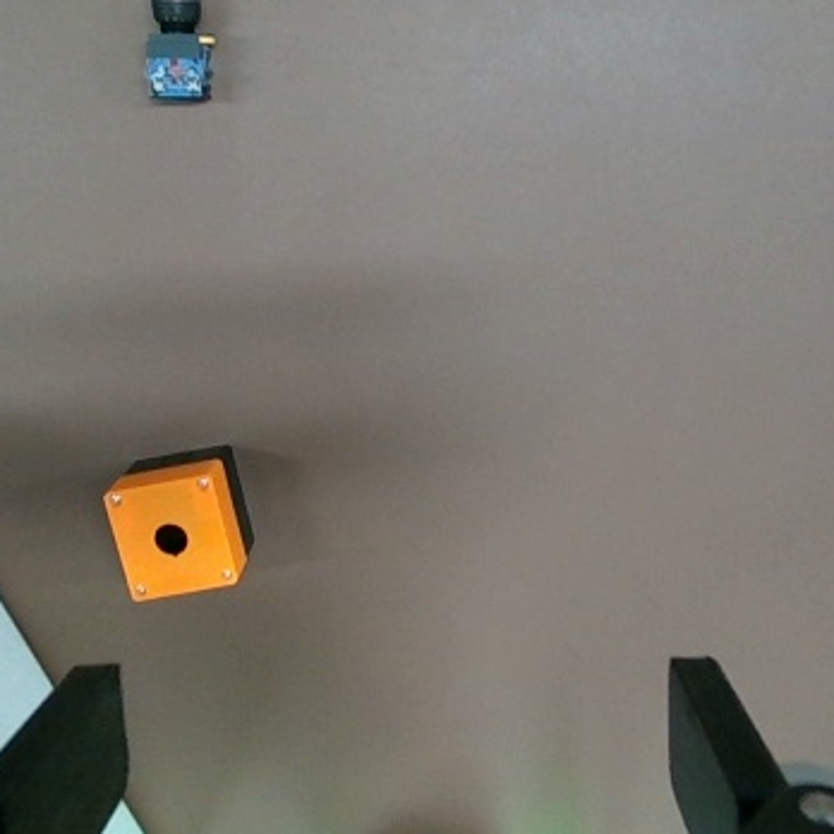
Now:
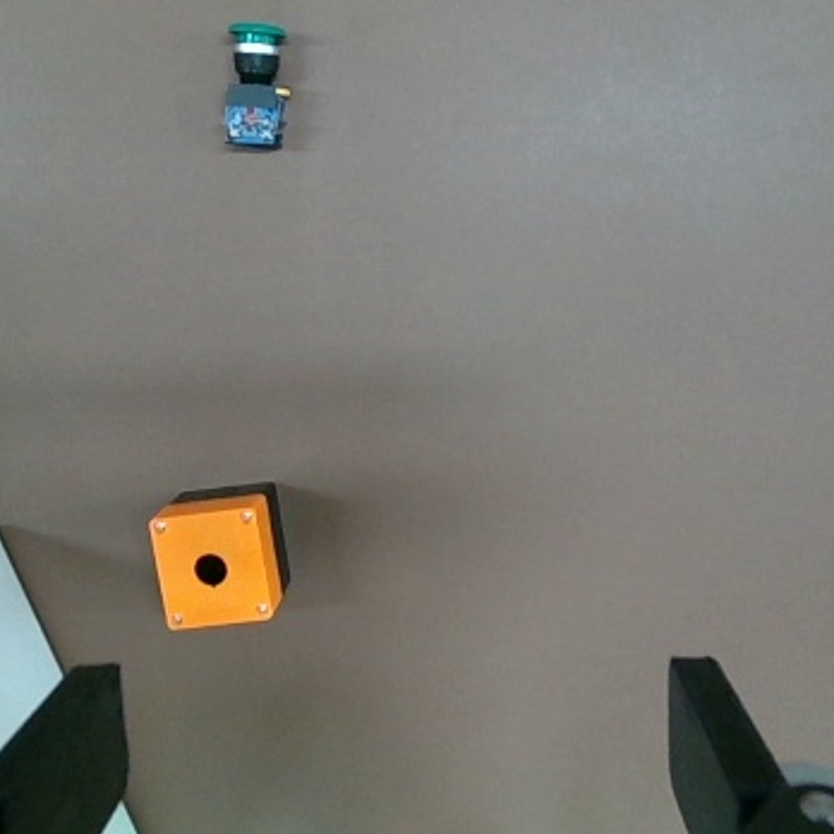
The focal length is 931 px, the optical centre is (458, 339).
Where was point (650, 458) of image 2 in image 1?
[609, 397]
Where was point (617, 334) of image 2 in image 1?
[569, 274]
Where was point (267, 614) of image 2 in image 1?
[232, 579]
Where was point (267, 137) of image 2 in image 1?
[194, 89]
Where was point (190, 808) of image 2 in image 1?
[171, 769]
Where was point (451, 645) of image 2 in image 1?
[420, 594]
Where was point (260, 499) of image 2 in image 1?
[215, 465]
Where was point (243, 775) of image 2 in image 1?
[221, 733]
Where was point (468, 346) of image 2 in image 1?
[419, 295]
